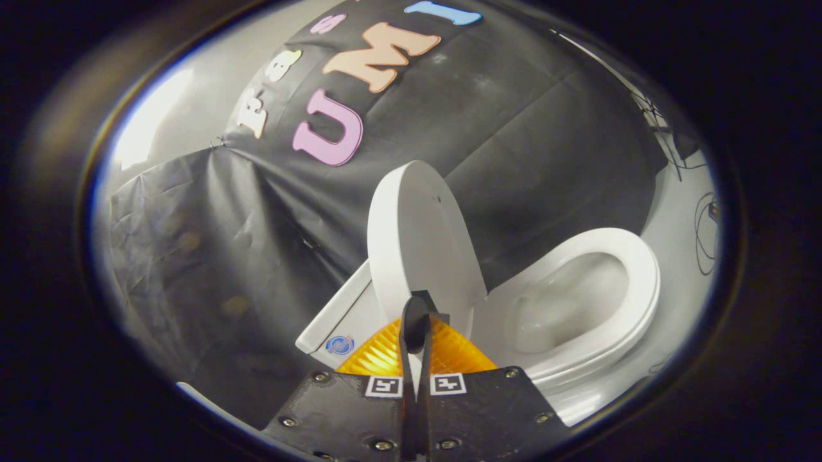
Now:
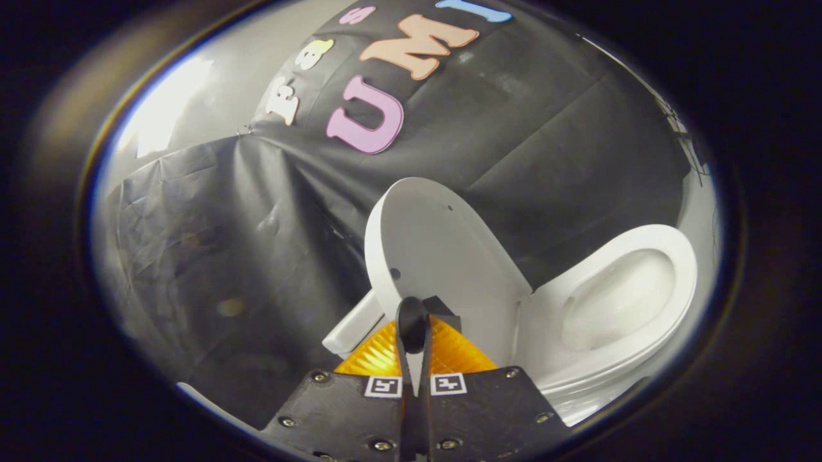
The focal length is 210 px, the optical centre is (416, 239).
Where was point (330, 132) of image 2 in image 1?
[296, 145]
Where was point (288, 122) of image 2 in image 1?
[257, 135]
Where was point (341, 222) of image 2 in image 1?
[309, 232]
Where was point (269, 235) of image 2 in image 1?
[244, 247]
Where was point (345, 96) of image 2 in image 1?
[309, 110]
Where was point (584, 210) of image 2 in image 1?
[540, 212]
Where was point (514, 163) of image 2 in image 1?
[467, 170]
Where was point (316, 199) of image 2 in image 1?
[285, 211]
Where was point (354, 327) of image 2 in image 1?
[318, 329]
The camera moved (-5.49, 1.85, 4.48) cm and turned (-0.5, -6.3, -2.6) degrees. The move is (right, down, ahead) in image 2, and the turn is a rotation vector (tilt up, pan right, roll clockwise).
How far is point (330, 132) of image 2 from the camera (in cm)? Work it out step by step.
Same point in image 1: (296, 145)
Lens distortion: too large to triangulate
Depth by eye ~ 71.3 cm
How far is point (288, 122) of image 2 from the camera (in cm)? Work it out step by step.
Same point in image 1: (257, 135)
Lens distortion: too large to triangulate
Depth by eye ~ 74.6 cm
